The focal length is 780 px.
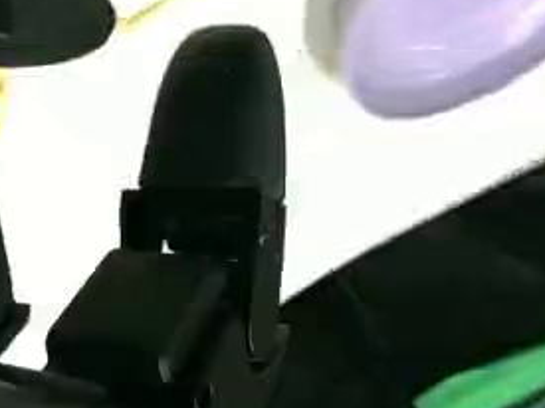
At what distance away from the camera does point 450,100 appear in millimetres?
433

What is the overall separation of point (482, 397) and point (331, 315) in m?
0.196

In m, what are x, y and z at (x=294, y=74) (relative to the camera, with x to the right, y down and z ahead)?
(0.009, -0.062, 0.379)

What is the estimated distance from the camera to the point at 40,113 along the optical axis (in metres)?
0.308

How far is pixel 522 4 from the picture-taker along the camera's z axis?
0.424 m

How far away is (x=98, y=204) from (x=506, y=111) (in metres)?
0.298

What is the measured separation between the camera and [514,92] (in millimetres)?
526

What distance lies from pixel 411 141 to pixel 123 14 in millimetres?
261

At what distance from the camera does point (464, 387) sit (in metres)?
0.871

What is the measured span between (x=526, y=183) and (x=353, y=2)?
71.4 cm

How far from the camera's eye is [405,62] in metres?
0.401

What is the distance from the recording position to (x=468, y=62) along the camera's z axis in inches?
17.01

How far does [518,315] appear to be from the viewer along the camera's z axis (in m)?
0.895

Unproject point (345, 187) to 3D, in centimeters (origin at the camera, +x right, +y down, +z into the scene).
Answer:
(4.5, -1.0, 51.0)

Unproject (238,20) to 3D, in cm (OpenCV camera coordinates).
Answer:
(-1.5, -7.6, 32.7)

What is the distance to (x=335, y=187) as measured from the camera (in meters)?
0.503
